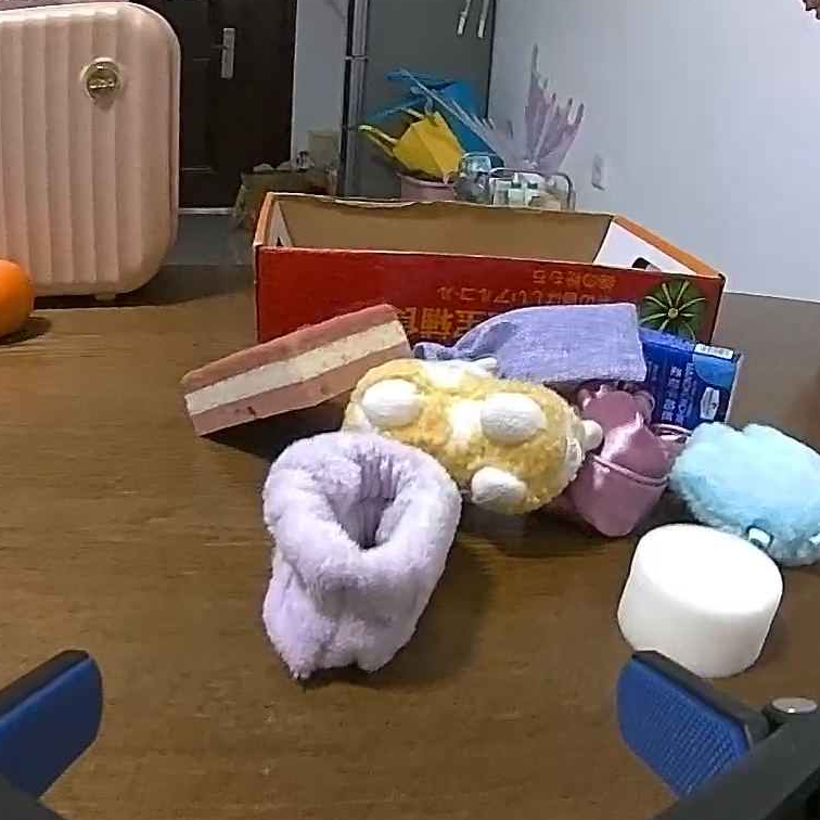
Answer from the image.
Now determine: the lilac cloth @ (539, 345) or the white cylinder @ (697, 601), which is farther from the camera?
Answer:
The lilac cloth
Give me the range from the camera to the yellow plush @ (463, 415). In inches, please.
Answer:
12.7 inches
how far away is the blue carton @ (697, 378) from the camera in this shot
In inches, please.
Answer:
16.9 inches
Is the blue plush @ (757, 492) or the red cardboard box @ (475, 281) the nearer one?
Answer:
The blue plush
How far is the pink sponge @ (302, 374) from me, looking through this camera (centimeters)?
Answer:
34.8 centimeters
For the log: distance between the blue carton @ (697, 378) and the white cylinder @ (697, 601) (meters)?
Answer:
0.205 meters
